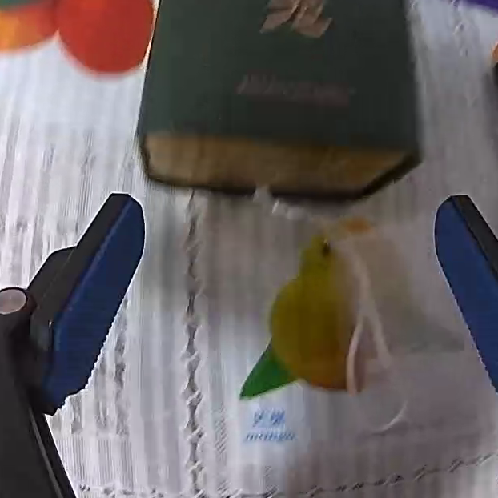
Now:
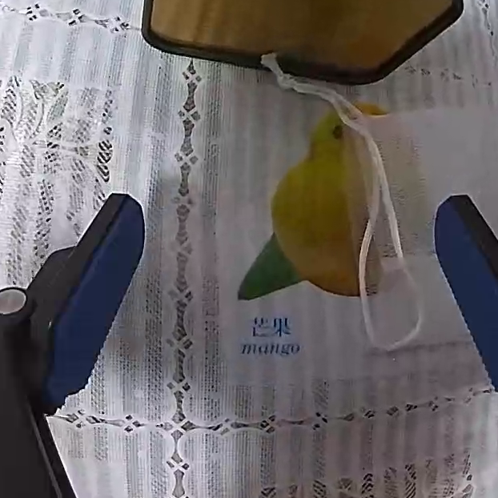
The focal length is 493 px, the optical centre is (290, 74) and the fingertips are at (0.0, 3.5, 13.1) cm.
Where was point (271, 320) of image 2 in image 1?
[270, 414]
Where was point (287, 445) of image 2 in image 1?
out of view
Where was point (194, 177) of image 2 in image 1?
[199, 298]
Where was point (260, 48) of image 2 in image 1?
[253, 183]
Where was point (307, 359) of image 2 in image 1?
[302, 444]
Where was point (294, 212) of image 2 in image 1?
[288, 320]
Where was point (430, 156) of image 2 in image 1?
[414, 262]
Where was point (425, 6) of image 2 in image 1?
[393, 153]
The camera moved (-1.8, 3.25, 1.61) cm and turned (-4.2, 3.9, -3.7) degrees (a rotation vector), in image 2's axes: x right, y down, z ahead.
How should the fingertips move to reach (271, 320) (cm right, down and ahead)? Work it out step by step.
In image 1: (270, 414)
Lens distortion: too large to triangulate
Estimated depth: about 12.9 cm
Right of the camera: about -0.5 cm
Down from the camera: about 7.1 cm
From the fingertips = (right, down, depth) - fingertips = (-0.5, 7.1, 12.9) - (0.0, 3.5, 13.1) = (-0.5, 3.6, -0.2) cm
Would closing now pinch that exact spot? no
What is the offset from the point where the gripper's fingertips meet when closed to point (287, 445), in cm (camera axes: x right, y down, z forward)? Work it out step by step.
In image 1: out of view, so can't triangulate
Estimated depth: about 11.4 cm
Right of the camera: about -0.1 cm
Down from the camera: about 10.8 cm
From the fingertips = (right, down, depth) - fingertips = (-0.1, 10.8, 11.4) - (0.0, 3.5, 13.1) = (-0.1, 7.3, -1.7) cm
Would closing now pinch that exact spot? no
